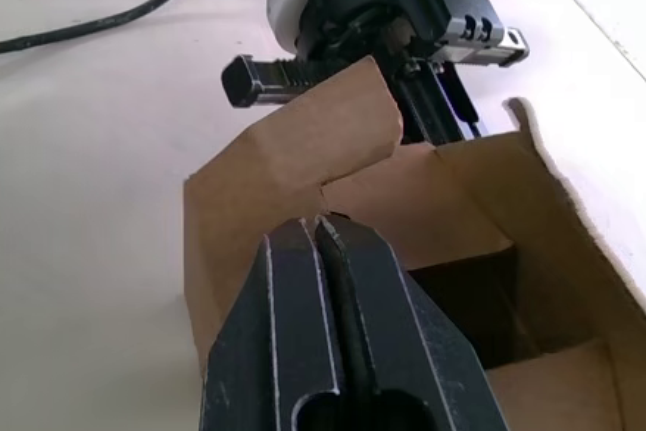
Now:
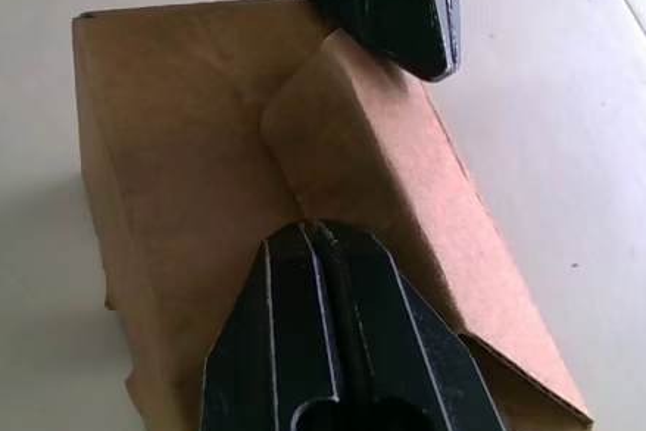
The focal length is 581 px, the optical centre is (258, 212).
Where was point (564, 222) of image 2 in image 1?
hidden
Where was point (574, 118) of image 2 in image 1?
[618, 215]
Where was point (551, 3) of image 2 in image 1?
[578, 110]
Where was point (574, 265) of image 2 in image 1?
hidden
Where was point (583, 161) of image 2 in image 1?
[634, 255]
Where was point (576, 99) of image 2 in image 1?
[617, 196]
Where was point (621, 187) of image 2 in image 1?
out of view
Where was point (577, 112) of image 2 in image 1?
[620, 209]
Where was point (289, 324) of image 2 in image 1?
on the gripper
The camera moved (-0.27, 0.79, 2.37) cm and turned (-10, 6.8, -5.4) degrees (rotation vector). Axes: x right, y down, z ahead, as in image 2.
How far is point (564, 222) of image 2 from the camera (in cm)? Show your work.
In image 1: hidden, so can't triangulate
Estimated depth: about 19.0 cm
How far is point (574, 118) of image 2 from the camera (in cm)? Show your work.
In image 1: (618, 215)
Lens distortion: small
Corrected for the turn = (618, 215) rotated by (10, -6.8, 5.4) degrees = (534, 145)
Disparity in x = 534 - 574 = -40 px
Pixels from centre = 534 - 258 = 276 px
Depth = (focal length * move right - pixels from centre * move ahead) / disparity = (581 * (-0.27) - 276 * 2.37) / (-40) = (-156.87 - 654.12) / (-40) = -810.99 / (-40) = 20.3 cm
